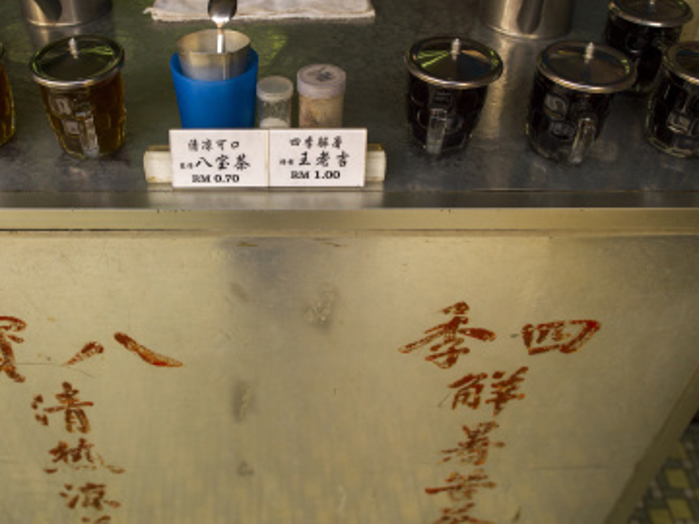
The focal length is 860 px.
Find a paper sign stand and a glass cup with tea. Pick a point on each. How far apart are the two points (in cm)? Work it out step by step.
Paper sign stand: at (166, 165), depth: about 84.6 cm
Glass cup with tea: at (82, 94), depth: about 83.5 cm
Difference in the image plane: about 10.5 cm
Depth difference = 84.6 - 83.5 = 1.1 cm
Total distance = sqrt(difference in the image plane^2 + depth difference^2) = sqrt(10.5^2 + 1.1^2) = 10.6 cm
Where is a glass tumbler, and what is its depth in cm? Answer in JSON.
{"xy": [573, 98], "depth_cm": 83.1}
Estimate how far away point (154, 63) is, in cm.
104.1
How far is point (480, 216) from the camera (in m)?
0.836
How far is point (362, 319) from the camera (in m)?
0.923
